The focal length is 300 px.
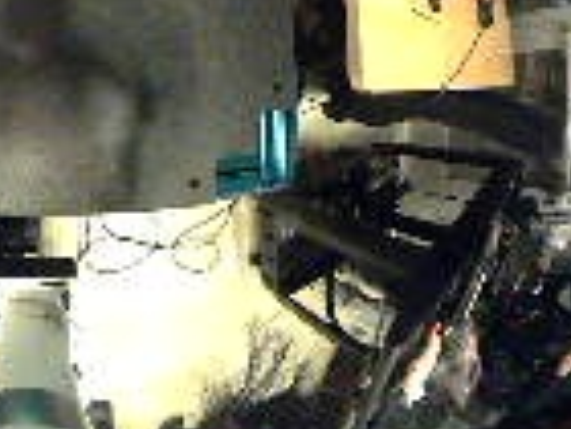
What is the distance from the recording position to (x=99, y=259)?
3.668 feet

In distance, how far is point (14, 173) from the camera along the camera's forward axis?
7.09 inches

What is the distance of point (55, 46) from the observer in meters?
0.160

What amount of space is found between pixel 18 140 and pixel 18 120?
16 mm

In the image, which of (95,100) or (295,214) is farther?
(295,214)

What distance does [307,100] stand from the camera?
142.5 cm

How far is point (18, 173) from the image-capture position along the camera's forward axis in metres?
0.182

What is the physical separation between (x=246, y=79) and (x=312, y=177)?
4.289 ft

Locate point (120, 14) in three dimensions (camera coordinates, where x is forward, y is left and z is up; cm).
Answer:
(18.1, 12.9, 15.0)

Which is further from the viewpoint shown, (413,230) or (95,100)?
(413,230)

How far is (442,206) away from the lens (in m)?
2.050

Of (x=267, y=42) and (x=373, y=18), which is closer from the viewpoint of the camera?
(x=267, y=42)

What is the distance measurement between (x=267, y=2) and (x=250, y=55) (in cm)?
6.3

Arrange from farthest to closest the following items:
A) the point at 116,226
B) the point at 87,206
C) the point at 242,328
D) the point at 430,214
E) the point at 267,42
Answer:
the point at 430,214, the point at 242,328, the point at 116,226, the point at 267,42, the point at 87,206

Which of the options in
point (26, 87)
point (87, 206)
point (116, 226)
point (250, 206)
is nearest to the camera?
point (26, 87)

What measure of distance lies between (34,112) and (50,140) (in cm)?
2.6

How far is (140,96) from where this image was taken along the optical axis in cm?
22.0

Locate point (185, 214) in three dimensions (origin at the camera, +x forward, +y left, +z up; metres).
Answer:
(1.271, 0.397, -0.016)

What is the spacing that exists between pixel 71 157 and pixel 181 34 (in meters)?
0.143

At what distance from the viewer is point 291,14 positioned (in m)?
0.291

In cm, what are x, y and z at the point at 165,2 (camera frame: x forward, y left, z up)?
(20.0, 9.7, 17.2)

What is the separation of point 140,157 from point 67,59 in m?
0.103

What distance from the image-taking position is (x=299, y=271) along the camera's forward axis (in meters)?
1.458
